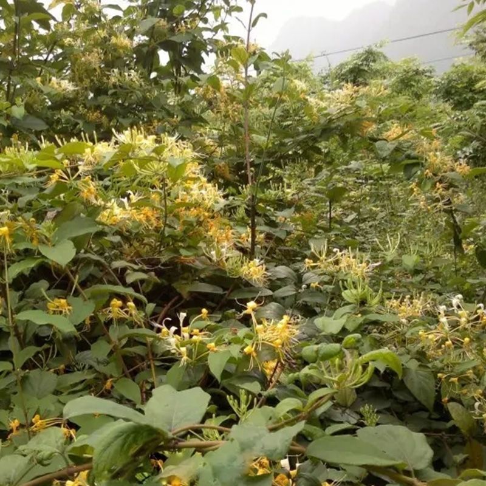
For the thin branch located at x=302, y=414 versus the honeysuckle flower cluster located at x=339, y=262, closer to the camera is the thin branch.
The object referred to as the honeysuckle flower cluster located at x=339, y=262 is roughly 12.8 cm long.
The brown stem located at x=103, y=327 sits 122.7 cm from the camera.
